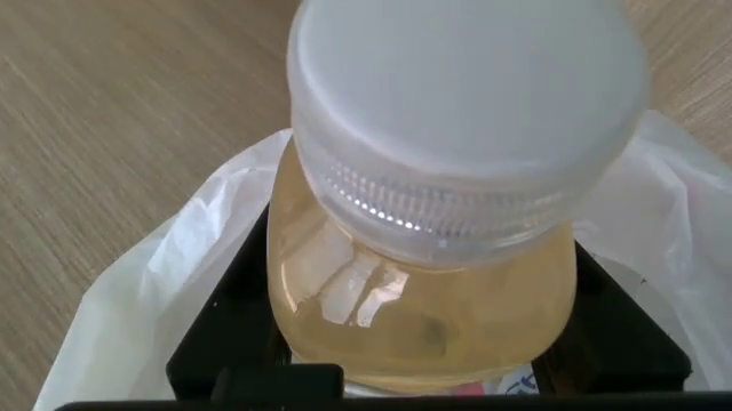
If I drew a straight line from the spot at (x=112, y=379) to the spot at (x=52, y=111), how long would it be in centimetres?
22.9cm

If I drew a straight line from the spot at (x=88, y=193) to the spot at (x=87, y=274), how long would it be in centimetres?
6.0cm

If I drew a straight line from the spot at (x=63, y=283) to the spot at (x=137, y=191), how long would it be in centimetres?
7.3cm

Range to the spot at (x=137, y=191) in centimetres?
26.1cm

From the camera, how far is the spot at (x=112, y=379) in centimetres?
16.1cm

